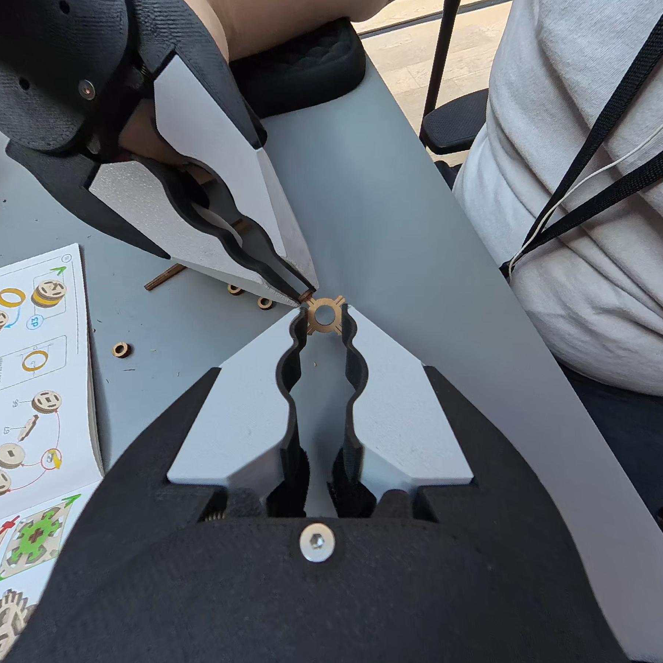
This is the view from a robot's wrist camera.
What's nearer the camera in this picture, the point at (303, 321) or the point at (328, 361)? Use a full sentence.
Between the point at (303, 321) and the point at (328, 361), the lens is nearest to the point at (303, 321).

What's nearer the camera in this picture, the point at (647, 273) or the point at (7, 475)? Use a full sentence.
Between the point at (647, 273) and the point at (7, 475), the lens is nearest to the point at (7, 475).

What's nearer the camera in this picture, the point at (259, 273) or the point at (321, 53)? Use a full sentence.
Between the point at (259, 273) and the point at (321, 53), the lens is nearest to the point at (259, 273).

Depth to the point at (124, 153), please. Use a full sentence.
The range from the camera to the point at (124, 153) is 13.5 cm.

